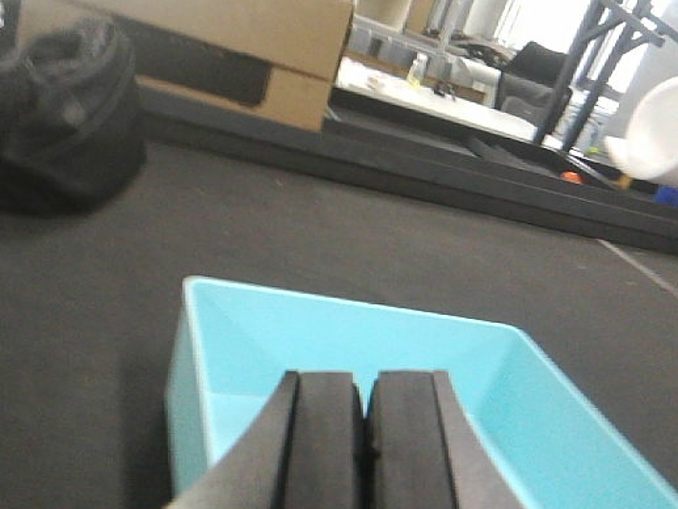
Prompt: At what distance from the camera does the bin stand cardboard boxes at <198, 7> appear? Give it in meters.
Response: ~1.004 m

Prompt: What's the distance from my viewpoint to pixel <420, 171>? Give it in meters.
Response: ~1.228 m

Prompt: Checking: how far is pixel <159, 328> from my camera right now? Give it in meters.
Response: ~0.614 m

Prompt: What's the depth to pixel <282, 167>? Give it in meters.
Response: ~1.148 m

